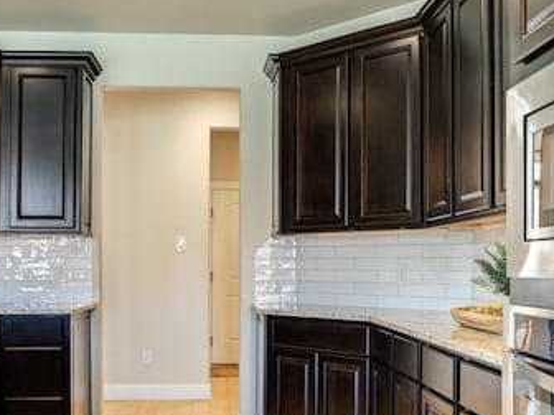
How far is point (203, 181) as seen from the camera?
5271 mm

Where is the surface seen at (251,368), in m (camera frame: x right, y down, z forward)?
(-0.17, 1.09, 4.00)

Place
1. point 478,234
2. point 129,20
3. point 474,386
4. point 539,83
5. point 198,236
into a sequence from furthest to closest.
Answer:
point 198,236 > point 129,20 > point 478,234 > point 474,386 > point 539,83

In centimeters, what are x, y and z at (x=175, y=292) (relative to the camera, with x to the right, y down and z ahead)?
(-88, 74, 514)

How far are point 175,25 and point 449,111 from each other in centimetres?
201

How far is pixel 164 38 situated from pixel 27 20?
34.2 inches

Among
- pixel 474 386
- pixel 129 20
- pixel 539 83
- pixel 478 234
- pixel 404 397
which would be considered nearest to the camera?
pixel 539 83

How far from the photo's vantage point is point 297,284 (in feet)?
13.3

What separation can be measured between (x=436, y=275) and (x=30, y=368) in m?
2.39

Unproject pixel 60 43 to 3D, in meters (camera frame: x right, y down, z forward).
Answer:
(-1.45, -1.08, 4.04)

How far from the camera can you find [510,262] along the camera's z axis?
4.58 feet

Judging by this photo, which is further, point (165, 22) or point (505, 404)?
point (165, 22)

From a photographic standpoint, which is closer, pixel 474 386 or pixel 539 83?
pixel 539 83

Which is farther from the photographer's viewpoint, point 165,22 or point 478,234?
point 165,22

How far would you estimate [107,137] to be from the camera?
203 inches

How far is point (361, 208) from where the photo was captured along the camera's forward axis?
334 centimetres

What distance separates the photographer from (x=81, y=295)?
3.94m

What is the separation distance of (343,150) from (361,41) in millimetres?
588

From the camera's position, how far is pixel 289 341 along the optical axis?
3.33m

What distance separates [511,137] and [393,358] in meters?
1.53

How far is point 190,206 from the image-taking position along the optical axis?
5224 mm

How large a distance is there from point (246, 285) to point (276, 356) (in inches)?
28.9

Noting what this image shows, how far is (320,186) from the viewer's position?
3535mm
